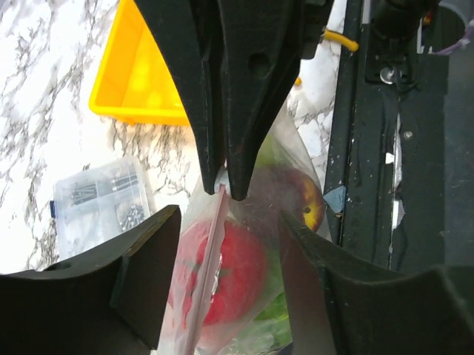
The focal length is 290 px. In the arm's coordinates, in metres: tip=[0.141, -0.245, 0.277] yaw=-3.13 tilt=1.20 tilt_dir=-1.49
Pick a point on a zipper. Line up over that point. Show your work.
Zipper: at (209, 255)
Where the gripper would land: (226, 217)
Offset right in the image: about -0.006 m
Offset up in the image: about -0.019 m
Image right, in the arm's axes = (cos(yaw), sin(yaw)) = (cos(-3.13), sin(-3.13)) = (-1.000, -0.012)
Image up, in the arm's axes = (-sin(yaw), cos(yaw)) = (0.012, -1.000)
Move = offset right * image right + offset up * image up = -0.006 * (-1.000, -0.012) + (-0.019) * (0.012, -1.000) = (0.006, 0.019) m
New position = tip + move = (0.141, -0.245) + (0.006, 0.019) = (0.147, -0.226) m
Distance to move = sqrt(0.006^2 + 0.019^2) = 0.01992 m
Lined up before the move (within 0.02 m)? 0.01992 < 0.02, so yes
